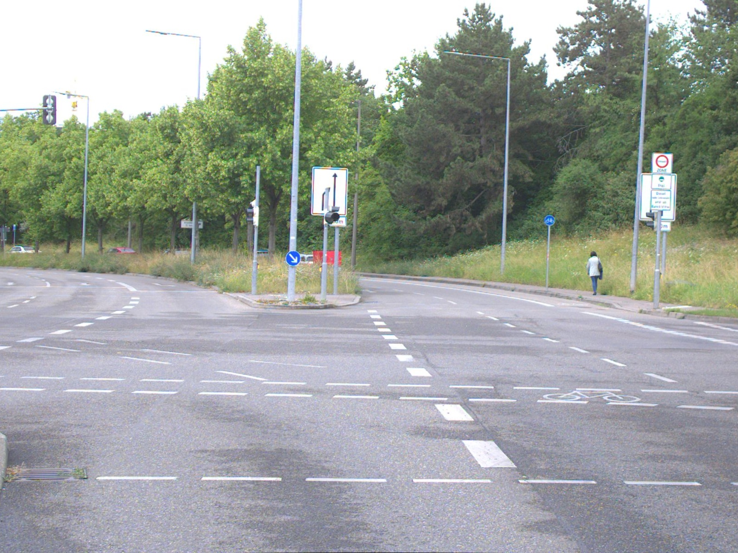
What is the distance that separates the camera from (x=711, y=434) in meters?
13.3

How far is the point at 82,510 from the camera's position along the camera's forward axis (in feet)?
29.9

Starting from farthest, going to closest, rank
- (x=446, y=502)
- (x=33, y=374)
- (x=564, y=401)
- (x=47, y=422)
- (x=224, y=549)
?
(x=33, y=374) → (x=564, y=401) → (x=47, y=422) → (x=446, y=502) → (x=224, y=549)

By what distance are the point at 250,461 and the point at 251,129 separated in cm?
5131

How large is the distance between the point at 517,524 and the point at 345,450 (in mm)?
3184

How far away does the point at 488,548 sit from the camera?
8103mm

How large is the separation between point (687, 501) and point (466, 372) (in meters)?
10.7

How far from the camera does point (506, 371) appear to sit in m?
20.9

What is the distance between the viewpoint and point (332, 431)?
13114 millimetres

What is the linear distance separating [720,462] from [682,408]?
14.0 feet

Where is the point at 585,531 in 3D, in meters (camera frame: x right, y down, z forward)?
(1.17, 1.37, 8.56)

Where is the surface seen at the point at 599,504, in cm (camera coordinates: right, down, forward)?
(139, 136, 954)

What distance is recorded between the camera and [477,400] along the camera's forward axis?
53.4 ft

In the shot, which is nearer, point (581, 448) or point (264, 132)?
point (581, 448)

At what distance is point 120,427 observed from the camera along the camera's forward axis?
1310 centimetres

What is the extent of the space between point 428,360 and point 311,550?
48.5 feet

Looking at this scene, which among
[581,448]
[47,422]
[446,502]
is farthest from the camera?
[47,422]

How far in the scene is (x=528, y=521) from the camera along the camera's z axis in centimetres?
892

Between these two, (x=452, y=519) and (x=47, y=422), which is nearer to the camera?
(x=452, y=519)

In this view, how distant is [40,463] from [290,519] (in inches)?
112

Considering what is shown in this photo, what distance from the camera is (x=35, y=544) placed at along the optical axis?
7997 millimetres

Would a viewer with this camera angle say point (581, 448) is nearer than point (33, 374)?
Yes

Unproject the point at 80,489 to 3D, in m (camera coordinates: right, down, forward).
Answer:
(-1.80, 1.32, 9.86)
